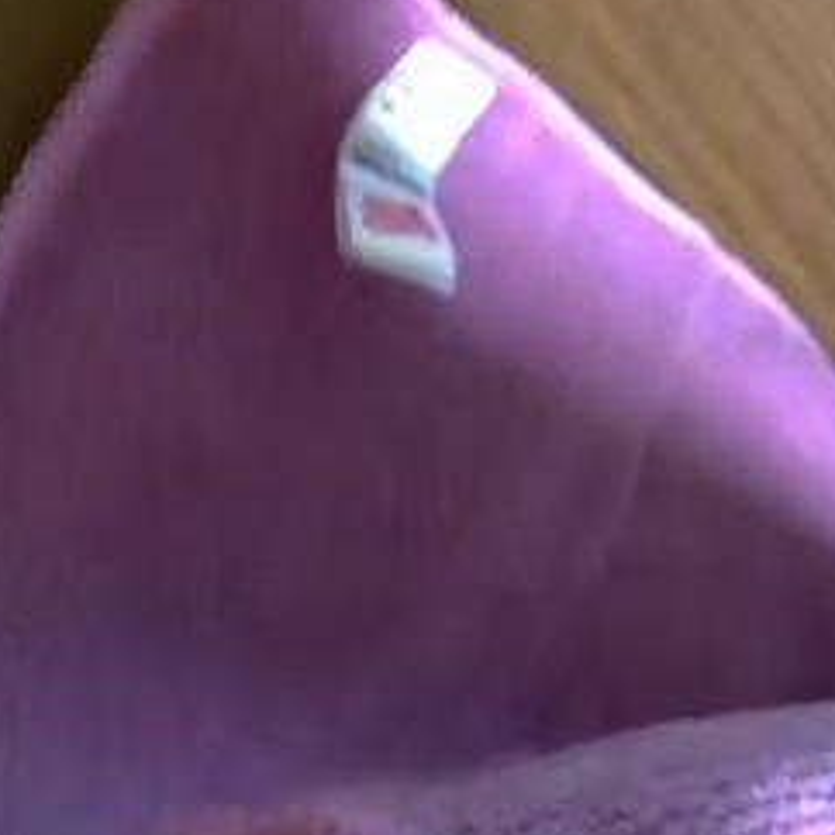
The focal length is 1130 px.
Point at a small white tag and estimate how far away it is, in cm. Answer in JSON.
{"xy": [422, 108], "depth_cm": 18.1}
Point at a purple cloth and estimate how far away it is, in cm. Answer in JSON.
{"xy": [391, 588], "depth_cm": 20.0}
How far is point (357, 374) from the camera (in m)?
0.186
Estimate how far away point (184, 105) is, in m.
0.157
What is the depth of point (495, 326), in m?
0.203
